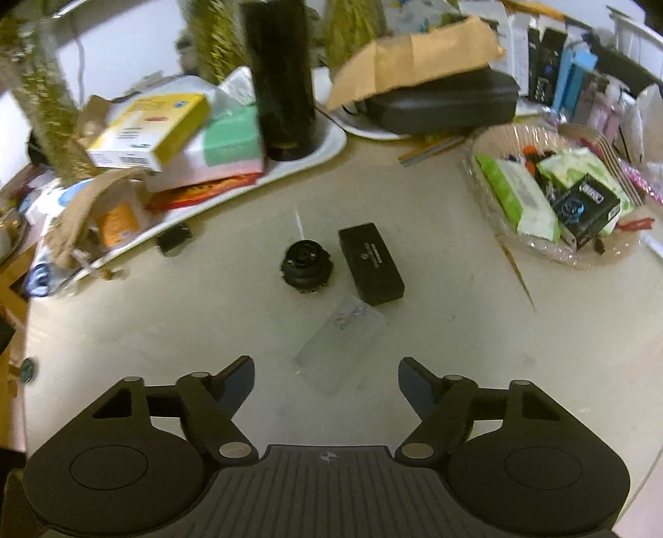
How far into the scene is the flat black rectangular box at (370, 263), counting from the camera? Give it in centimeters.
23.2 centimeters
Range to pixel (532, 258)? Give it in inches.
9.4 inches
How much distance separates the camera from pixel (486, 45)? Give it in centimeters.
20.3 centimeters
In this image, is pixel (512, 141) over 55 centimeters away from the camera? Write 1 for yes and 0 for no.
0
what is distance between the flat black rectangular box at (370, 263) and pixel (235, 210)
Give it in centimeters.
15.7 centimeters
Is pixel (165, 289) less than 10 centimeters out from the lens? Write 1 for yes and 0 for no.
0
